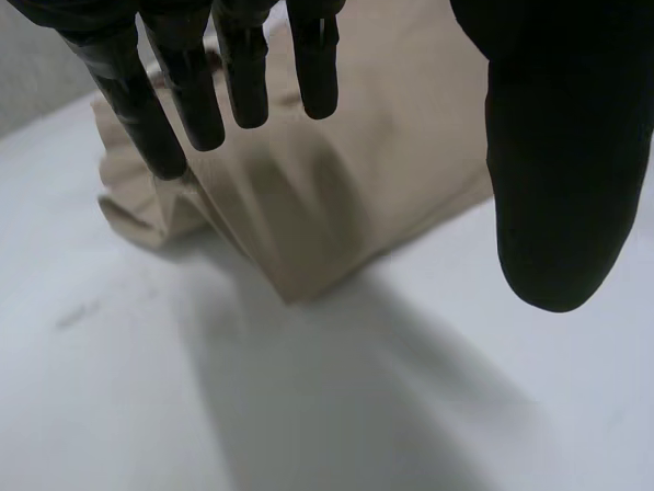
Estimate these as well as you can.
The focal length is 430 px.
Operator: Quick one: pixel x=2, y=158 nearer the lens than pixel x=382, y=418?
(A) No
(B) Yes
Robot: A
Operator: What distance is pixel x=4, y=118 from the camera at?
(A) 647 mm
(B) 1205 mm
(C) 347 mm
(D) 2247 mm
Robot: A
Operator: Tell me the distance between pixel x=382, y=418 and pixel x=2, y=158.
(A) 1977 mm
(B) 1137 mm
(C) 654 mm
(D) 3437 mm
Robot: C
